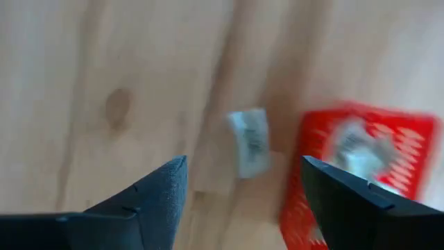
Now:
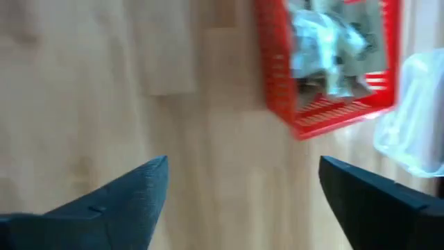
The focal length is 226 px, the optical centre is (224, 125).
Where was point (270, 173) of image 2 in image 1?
out of view
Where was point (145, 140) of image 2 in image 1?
hidden
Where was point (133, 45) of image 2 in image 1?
[167, 139]
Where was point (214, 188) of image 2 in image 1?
out of view
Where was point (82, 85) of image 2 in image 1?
[113, 162]
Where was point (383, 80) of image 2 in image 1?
hidden
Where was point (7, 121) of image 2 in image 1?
[41, 178]
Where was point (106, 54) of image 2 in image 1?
[142, 141]
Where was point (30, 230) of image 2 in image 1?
on the gripper
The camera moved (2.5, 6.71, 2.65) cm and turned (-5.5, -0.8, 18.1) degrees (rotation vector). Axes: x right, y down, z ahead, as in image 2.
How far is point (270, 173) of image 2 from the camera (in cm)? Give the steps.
Match in image 1: out of view, so can't triangulate
Depth by eye ≈ 23.0 cm
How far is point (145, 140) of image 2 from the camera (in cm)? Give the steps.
Match in image 1: hidden, so can't triangulate
Depth by eye ≈ 18.2 cm
